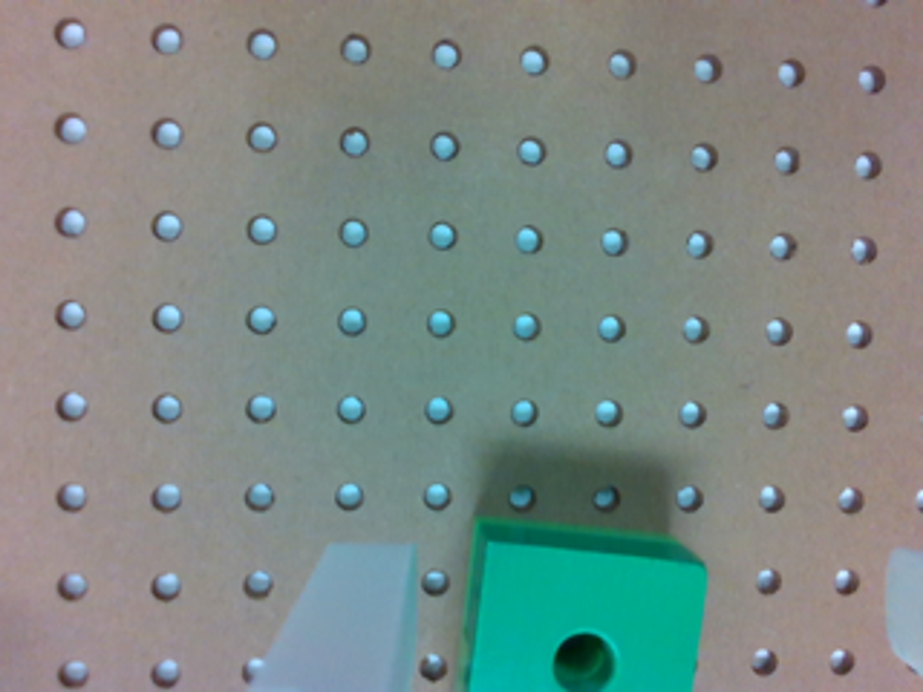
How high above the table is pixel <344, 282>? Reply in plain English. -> Relative to the table, the height of pixel <344, 282> is 0.0 cm.
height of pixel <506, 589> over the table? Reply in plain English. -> Measured up from the table, pixel <506, 589> is at 3.0 cm.
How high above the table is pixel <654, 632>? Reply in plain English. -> Measured up from the table, pixel <654, 632> is at 3.1 cm.
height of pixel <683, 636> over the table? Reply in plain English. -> Relative to the table, the height of pixel <683, 636> is 3.1 cm.
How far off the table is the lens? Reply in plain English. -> The lens's height over the table is 25.7 cm.
